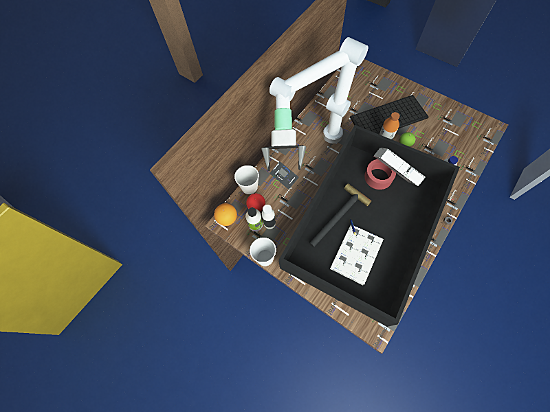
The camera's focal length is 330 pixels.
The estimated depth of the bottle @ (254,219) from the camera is four feet.
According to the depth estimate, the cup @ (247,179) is four feet from the camera.
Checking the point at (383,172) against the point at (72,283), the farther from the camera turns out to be the point at (72,283).
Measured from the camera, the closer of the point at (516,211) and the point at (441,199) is the point at (441,199).
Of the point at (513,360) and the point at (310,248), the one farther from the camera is the point at (513,360).
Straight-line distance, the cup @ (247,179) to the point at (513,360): six feet.
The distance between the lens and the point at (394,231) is four feet.
